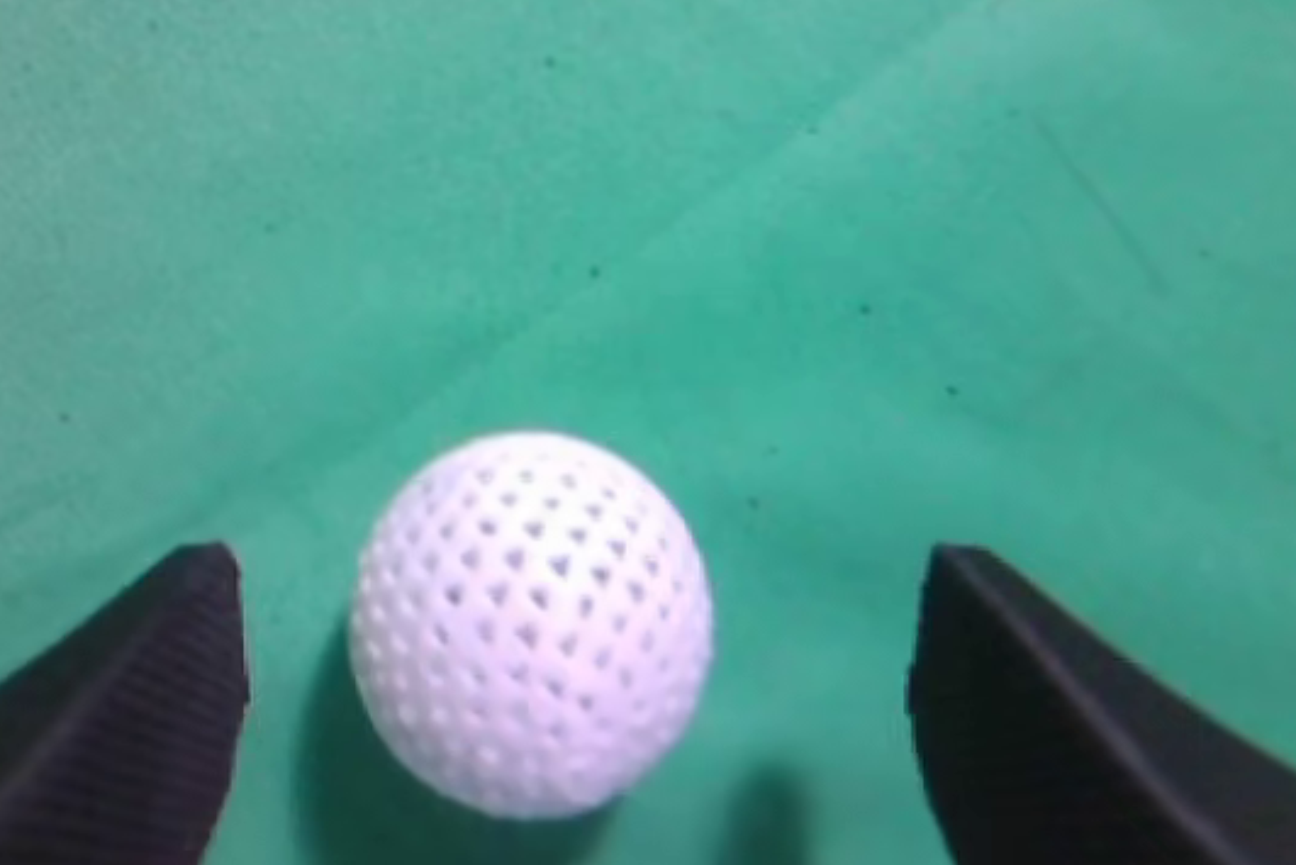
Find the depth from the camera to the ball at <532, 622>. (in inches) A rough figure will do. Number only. 5
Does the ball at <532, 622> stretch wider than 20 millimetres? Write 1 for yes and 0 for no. 1
